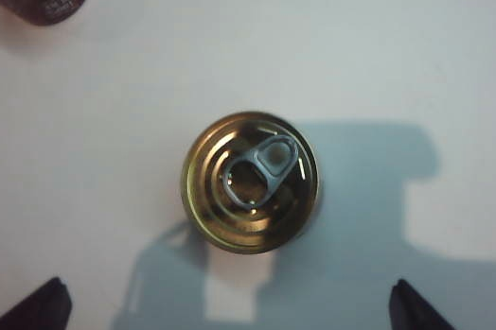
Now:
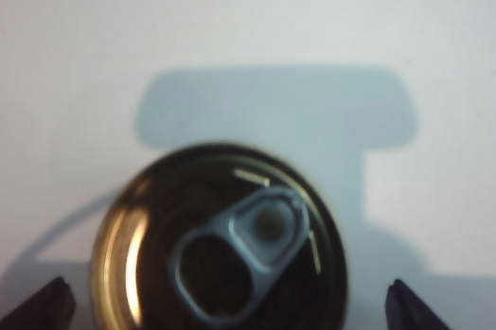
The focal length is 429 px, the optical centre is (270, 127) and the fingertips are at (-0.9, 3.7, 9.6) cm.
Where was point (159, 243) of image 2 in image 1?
[219, 169]
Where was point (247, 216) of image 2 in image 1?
[264, 150]
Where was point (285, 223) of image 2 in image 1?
[285, 154]
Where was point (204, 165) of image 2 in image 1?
[242, 125]
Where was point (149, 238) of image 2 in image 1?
[213, 165]
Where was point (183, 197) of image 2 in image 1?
[230, 142]
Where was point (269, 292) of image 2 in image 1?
[276, 190]
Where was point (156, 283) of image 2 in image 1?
[217, 188]
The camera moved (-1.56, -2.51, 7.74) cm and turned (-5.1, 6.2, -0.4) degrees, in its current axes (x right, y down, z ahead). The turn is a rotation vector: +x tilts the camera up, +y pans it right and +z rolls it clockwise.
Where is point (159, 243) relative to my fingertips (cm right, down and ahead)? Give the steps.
Match in image 1: (219, 169)
Lens distortion: small
Without the rotation = (219, 169) rotated by (5.1, -6.2, 0.4) degrees = (171, 131)
Disparity in y = 131 - 243 = -112 px
Pixels from centre = 131 - 127 = 4 px
Depth = (focal length * move down - pixels from centre * move ahead) / disparity = (429 * (-2.51) - 4 * 7.74) / (-112) = (-1076.79 - 30.96) / (-112) = -1107.75 / (-112) = 9.9 cm
Right of the camera = (x - centre x) * depth / focal length = (159 - 270) * 9.9 / 429 = -2.6 cm
Down from the camera = (y - centre y) * depth / focal length = (243 - 127) * 9.9 / 429 = 2.7 cm
From the fingertips = (right, down, depth) - fingertips = (-2.6, 2.7, 9.9) - (-0.9, 3.7, 9.6) = (-1.7, -1.0, 0.3) cm
Between the fingers? maybe
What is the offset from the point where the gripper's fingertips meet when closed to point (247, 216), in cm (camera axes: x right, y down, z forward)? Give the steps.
Match in image 1: (264, 150)
Lens distortion: small
Without the rotation = (264, 150) rotated by (5.1, -6.2, 0.4) degrees = (217, 112)
Disparity in y = 112 - 216 = -104 px
Pixels from centre = 112 - 127 = -15 px
Depth = (focal length * move down - pixels from centre * move ahead) / disparity = (429 * (-2.51) - (-15) * 7.74) / (-104) = (-1076.79 - (-116.1)) / (-104) = -960.69 / (-104) = 9.2 cm
Right of the camera = (x - centre x) * depth / focal length = (247 - 270) * 9.2 / 429 = -0.5 cm
Down from the camera = (y - centre y) * depth / focal length = (216 - 127) * 9.2 / 429 = 1.9 cm
From the fingertips = (right, down, depth) - fingertips = (-0.5, 1.9, 9.2) - (-0.9, 3.7, 9.6) = (0.4, -1.8, -0.4) cm
Between the fingers? maybe
